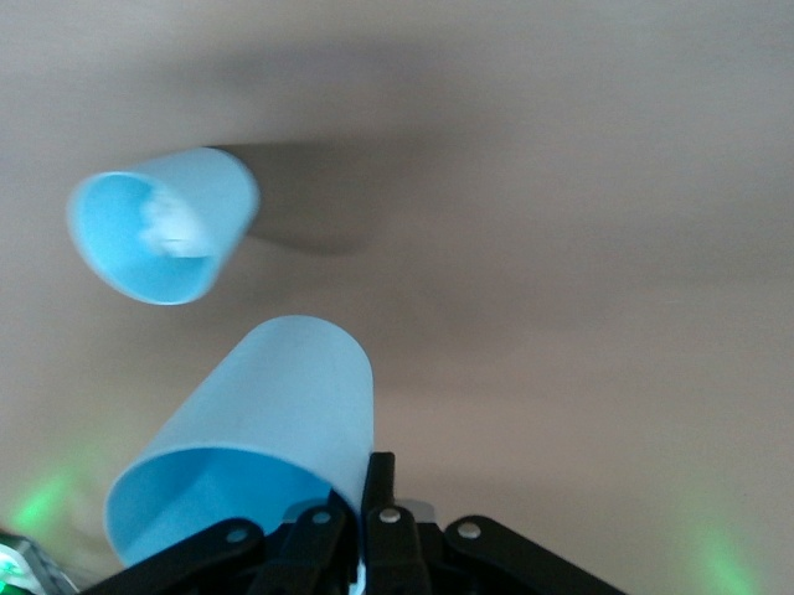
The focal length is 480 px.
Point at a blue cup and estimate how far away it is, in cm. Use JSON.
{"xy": [158, 226], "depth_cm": 27.2}
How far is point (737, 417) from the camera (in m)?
0.352
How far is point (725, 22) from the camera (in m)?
0.231
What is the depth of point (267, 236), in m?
0.334
